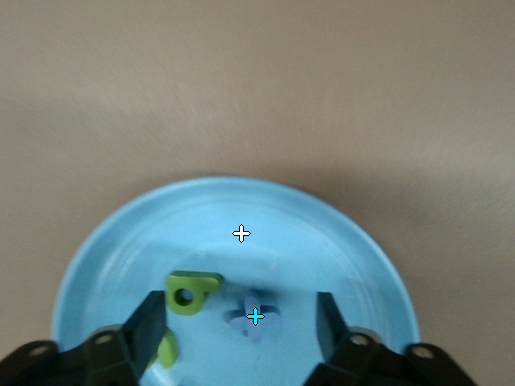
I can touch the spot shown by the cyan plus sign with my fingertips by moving 0.8 centimetres right, 0.8 centimetres down and 1.4 centimetres forward.
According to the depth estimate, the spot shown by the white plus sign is 17.8 centimetres from the camera.
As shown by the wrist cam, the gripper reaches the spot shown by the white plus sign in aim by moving up.
